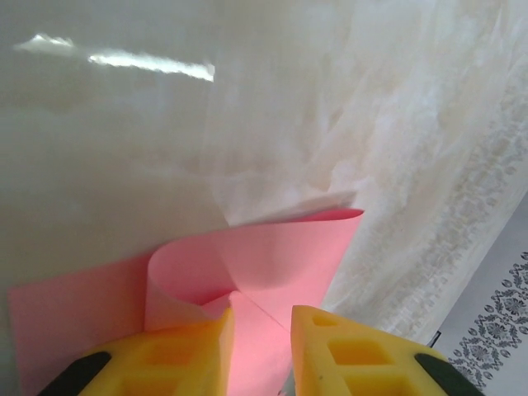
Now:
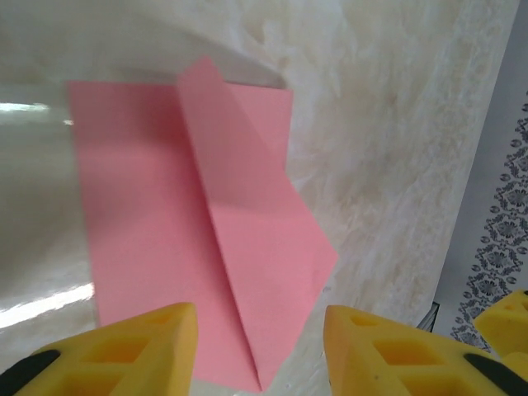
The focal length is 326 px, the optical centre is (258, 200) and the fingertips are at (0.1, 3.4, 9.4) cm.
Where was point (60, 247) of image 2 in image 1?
out of view
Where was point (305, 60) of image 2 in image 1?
[376, 186]
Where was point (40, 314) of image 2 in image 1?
out of view
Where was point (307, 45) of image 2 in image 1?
[382, 169]
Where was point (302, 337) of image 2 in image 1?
out of view
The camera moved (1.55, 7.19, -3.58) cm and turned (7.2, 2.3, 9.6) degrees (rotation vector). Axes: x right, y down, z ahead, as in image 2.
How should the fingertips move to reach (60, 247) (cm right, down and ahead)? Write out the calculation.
In image 1: out of view, so can't triangulate
Depth by eye ≈ 9.9 cm
Right of the camera = (x - centre x) * depth / focal length = (60 - 258) * 9.9 / 326 = -6.0 cm
Down from the camera = (y - centre y) * depth / focal length = (247 - 200) * 9.9 / 326 = 1.4 cm
From the fingertips = (right, down, depth) - fingertips = (-6.0, 1.4, 9.9) - (0.1, 3.4, 9.4) = (-6.1, -2.0, 0.5) cm
If I closed now, would that point be between the fingertips? no
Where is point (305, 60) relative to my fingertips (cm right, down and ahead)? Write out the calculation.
In image 1: (376, 186)
Lens distortion: small
With the camera's turn undone = (376, 186) rotated by (-7.2, -2.3, -9.6) degrees = (361, 209)
Parallax in y = 209 - 60 = 149 px
Pixels from centre = 209 - 200 = 9 px
Depth = (focal length * move down - pixels from centre * move ahead) / parallax = (326 * 7.19 - 9 * (-3.58)) / 149 = (2343.94 - (-32.22)) / 149 = 2376.16 / 149 = 15.9 cm
Right of the camera = (x - centre x) * depth / focal length = (305 - 258) * 15.9 / 326 = 2.3 cm
Down from the camera = (y - centre y) * depth / focal length = (60 - 200) * 15.9 / 326 = -6.8 cm
From the fingertips = (right, down, depth) - fingertips = (2.3, -6.8, 15.9) - (0.1, 3.4, 9.4) = (2.2, -10.2, 6.5) cm
If I closed now, would that point be between the fingertips? no
